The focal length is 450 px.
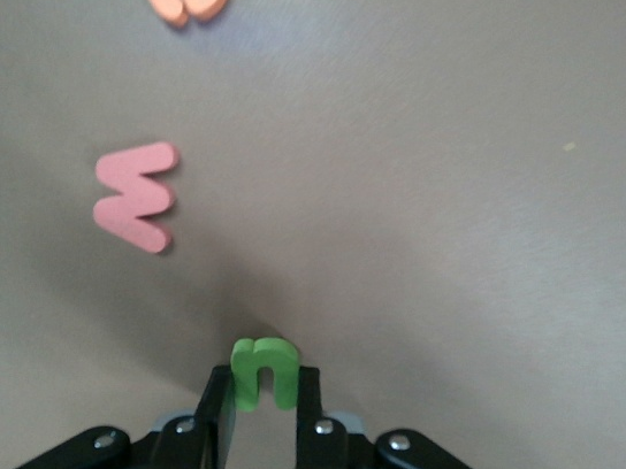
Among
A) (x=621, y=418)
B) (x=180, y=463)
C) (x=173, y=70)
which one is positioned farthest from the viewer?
(x=621, y=418)

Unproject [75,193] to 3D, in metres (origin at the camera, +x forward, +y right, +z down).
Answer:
(0.147, -0.080, -0.014)

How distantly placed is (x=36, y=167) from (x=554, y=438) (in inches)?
8.65

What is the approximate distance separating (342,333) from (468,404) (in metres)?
0.059

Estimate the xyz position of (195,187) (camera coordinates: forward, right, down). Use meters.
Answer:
(0.150, -0.040, -0.016)

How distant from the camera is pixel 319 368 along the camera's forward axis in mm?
167

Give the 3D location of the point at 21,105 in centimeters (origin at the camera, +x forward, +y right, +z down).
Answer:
(14.0, -9.4, -4.2)

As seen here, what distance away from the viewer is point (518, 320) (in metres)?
0.170

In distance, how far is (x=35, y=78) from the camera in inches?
5.45

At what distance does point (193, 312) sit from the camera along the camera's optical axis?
15.9 cm

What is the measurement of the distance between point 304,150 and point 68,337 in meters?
0.108

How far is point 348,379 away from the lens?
0.554 ft

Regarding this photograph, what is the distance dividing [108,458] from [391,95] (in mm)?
132

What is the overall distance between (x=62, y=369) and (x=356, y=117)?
0.455 feet

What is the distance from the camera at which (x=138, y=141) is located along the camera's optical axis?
0.145 m

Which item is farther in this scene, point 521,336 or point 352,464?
point 521,336

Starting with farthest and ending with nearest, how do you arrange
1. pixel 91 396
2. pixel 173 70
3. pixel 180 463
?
pixel 91 396, pixel 173 70, pixel 180 463

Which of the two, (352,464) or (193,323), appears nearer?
(352,464)

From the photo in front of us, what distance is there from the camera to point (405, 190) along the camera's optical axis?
0.156m

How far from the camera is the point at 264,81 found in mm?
145

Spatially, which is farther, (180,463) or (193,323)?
(193,323)

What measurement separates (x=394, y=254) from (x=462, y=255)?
25 millimetres

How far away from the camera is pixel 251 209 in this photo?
15.3 centimetres
